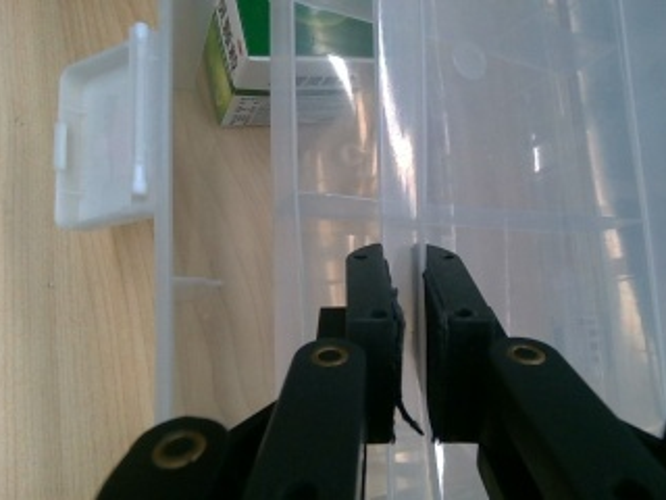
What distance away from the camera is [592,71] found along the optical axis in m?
0.202

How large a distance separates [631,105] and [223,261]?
222 millimetres

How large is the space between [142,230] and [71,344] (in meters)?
0.065

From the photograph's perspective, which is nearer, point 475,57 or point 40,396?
point 475,57

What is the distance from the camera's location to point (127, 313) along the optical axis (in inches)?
9.30

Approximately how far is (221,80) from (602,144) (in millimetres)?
191

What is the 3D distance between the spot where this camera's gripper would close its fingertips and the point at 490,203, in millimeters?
82

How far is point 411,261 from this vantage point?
10.4cm

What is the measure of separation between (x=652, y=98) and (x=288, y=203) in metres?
0.181

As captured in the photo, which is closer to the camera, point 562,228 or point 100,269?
point 562,228

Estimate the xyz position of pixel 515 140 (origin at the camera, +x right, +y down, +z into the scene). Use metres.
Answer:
(0.076, -0.045, 0.183)

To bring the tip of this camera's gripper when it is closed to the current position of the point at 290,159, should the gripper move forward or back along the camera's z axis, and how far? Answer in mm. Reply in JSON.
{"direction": "forward", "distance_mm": 55}

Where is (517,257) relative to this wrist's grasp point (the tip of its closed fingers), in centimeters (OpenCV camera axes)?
(5.8, -0.4, 6.5)

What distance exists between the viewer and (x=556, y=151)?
0.626 ft

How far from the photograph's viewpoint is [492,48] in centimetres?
18.5

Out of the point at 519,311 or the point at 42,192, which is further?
the point at 42,192

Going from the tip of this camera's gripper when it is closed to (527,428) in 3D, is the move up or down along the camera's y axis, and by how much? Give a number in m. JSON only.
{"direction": "down", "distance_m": 0.017}

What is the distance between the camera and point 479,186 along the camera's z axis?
17.4cm

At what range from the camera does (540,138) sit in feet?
0.619

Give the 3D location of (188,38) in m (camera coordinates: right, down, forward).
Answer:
(-0.083, -0.123, 0.267)

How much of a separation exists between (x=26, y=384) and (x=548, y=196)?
248mm

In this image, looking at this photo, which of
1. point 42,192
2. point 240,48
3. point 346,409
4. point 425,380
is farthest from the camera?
point 42,192

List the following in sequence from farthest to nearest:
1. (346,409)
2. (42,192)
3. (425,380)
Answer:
1. (42,192)
2. (425,380)
3. (346,409)

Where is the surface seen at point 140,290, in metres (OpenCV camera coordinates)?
(-0.099, 0.021, 0.240)

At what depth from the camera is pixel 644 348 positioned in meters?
0.184

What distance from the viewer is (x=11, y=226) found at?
22.2 centimetres

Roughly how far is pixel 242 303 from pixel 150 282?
49 mm
